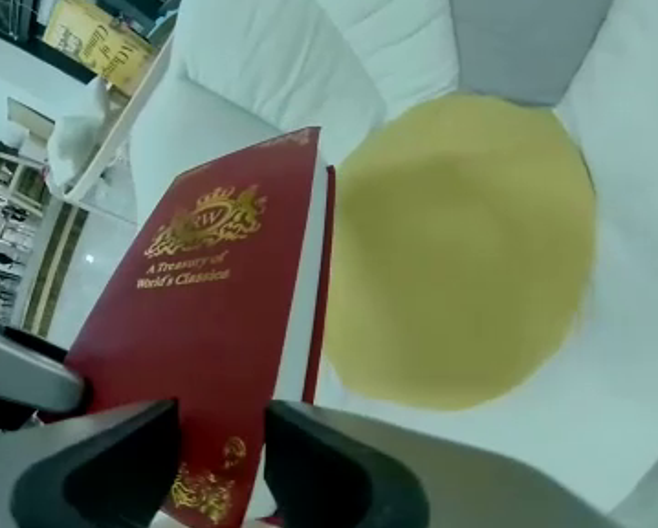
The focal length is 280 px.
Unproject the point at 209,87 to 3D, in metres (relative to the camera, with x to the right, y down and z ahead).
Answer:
(-0.165, -0.280, 0.356)

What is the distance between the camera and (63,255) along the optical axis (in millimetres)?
1584

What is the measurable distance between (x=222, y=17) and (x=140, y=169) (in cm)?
27.3

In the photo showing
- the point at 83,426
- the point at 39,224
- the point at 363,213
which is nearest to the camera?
the point at 83,426

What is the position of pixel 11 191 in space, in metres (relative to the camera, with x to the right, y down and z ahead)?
(-3.098, -0.797, 1.515)

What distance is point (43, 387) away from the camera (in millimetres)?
82

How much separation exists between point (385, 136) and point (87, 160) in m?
0.596

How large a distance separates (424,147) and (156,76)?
0.464 m

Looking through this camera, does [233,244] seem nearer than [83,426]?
No

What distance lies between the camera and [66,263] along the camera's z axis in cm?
160.5

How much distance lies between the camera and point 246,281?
0.120 meters

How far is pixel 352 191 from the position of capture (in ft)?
1.252

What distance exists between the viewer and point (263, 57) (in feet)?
1.108

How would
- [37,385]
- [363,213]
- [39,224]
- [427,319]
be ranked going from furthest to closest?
[39,224] → [363,213] → [427,319] → [37,385]

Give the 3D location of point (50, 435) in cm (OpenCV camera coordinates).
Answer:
(-6.3, 4.4, 3.7)

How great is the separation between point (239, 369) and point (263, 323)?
0.069 ft

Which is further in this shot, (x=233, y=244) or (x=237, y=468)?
(x=233, y=244)

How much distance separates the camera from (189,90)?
0.349 meters

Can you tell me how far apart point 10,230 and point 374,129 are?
415.7 centimetres

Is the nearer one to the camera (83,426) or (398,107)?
(83,426)

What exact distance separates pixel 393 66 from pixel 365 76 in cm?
4.1

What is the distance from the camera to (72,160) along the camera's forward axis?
15.79 inches

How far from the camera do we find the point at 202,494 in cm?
8.3
